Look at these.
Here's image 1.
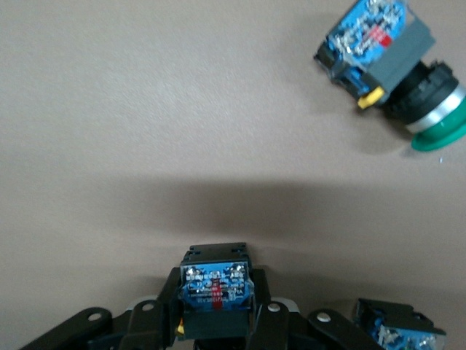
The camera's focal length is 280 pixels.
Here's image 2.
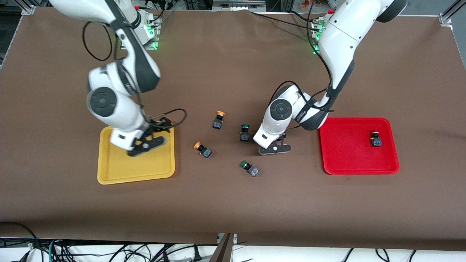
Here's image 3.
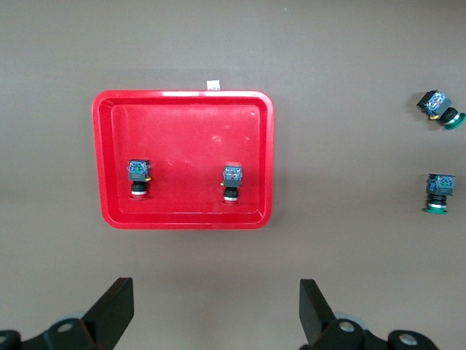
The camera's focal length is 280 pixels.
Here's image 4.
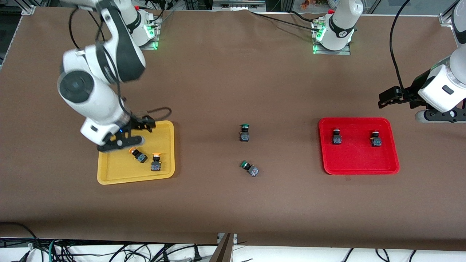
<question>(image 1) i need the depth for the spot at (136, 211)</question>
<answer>16.0 centimeters</answer>
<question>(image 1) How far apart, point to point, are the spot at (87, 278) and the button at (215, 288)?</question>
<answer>8.2 centimeters</answer>
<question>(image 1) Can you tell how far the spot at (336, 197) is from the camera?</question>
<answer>16.1 centimeters</answer>
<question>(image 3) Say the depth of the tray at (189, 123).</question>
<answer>54.0 centimeters</answer>
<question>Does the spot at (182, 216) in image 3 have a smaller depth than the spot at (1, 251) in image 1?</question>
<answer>no</answer>
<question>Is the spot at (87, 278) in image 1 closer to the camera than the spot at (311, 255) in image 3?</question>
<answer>yes</answer>
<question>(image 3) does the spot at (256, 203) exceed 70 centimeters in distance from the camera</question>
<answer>no</answer>
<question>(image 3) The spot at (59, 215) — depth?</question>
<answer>57.4 centimeters</answer>
